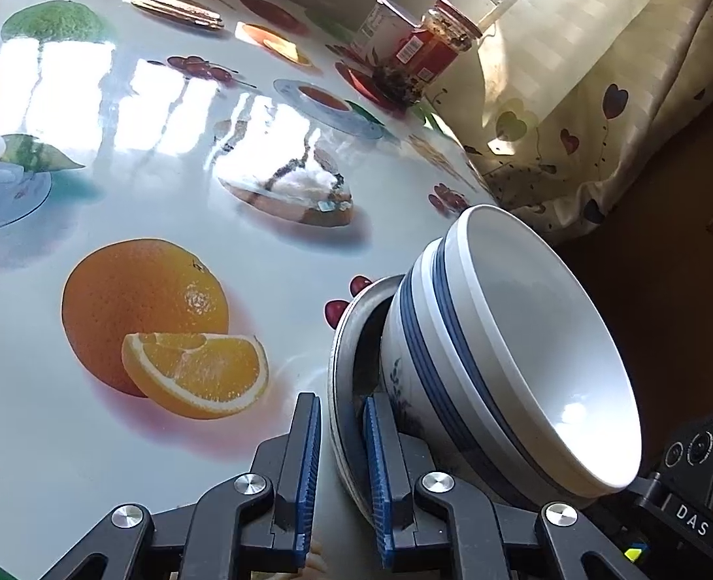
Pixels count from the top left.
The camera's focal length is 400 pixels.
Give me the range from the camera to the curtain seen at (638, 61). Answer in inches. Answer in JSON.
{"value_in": 18.0}
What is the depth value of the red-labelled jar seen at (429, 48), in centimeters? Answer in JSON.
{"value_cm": 37.6}
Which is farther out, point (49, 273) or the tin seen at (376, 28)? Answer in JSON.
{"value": "tin seen at (376, 28)"}
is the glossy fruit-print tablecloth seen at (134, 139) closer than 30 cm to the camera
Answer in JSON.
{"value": true}
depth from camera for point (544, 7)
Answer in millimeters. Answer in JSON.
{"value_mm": 467}
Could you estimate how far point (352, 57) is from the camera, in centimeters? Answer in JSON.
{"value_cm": 45.3}
